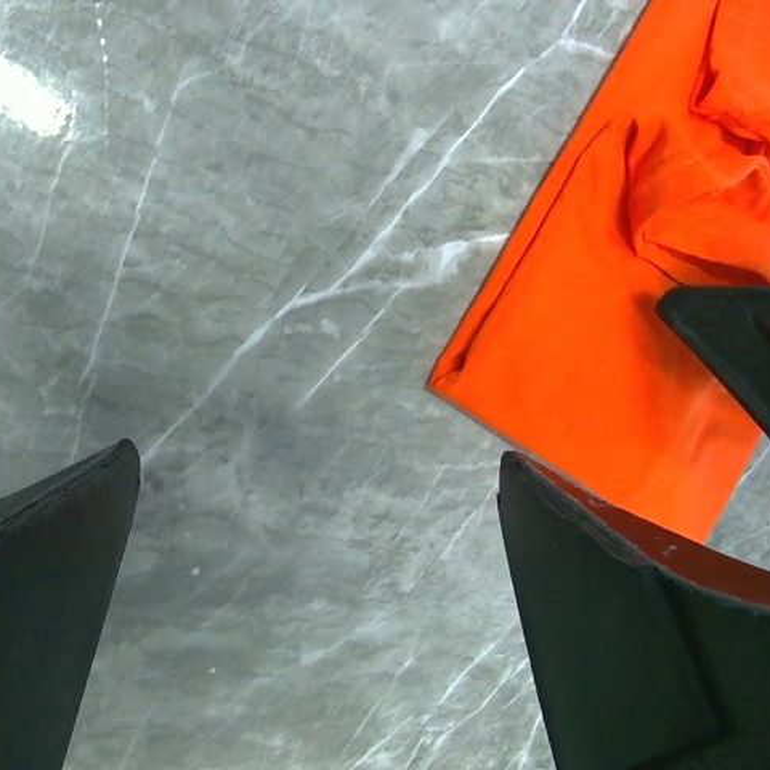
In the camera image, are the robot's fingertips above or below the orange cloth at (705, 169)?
below
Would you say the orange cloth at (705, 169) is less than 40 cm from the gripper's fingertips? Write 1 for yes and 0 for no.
1
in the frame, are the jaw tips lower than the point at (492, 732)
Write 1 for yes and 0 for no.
0
